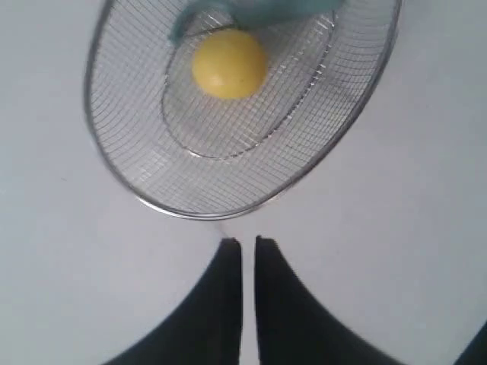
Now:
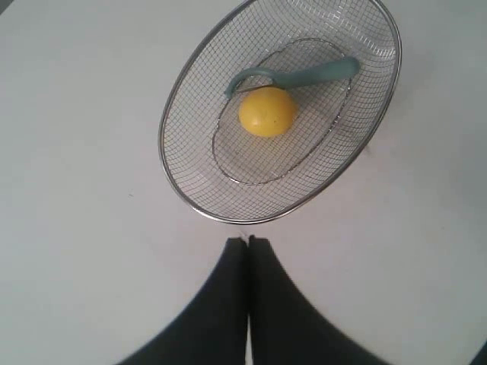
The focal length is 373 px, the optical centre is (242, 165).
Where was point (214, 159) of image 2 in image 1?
[167, 128]
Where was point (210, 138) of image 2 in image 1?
[158, 102]
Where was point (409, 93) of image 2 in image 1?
[409, 26]
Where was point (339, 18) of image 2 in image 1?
out of view
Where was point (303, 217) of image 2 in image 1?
[283, 194]
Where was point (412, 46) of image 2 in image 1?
out of view
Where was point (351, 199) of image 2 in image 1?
[339, 168]
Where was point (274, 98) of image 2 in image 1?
[239, 47]
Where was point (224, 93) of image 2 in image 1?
[169, 38]
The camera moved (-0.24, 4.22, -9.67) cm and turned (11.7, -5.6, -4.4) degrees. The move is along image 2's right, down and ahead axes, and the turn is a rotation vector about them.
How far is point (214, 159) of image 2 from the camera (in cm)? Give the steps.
In image 1: (167, 128)
Lens distortion: small
Corrected for the turn = (167, 128) rotated by (-11.7, 5.6, 4.4) degrees = (205, 200)
Disparity in y = 200 - 159 = 41 px
Pixels from centre = 200 - 165 = 35 px
Depth = (focal length * move down - pixels from centre * move ahead) / disparity = (373 * 4.22 - 35 * (-9.67)) / 41 = (1574.06 - (-338.45)) / 41 = 1912.51 / 41 = 46.6 cm
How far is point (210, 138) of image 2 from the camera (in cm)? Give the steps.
In image 1: (158, 102)
Lens distortion: small
Corrected for the turn = (158, 102) rotated by (-11.7, 5.6, 4.4) degrees = (199, 174)
Disparity in y = 174 - 138 = 36 px
Pixels from centre = 174 - 165 = 9 px
Depth = (focal length * move down - pixels from centre * move ahead) / disparity = (373 * 4.22 - 9 * (-9.67)) / 36 = (1574.06 - (-87.03)) / 36 = 1661.09 / 36 = 46.1 cm
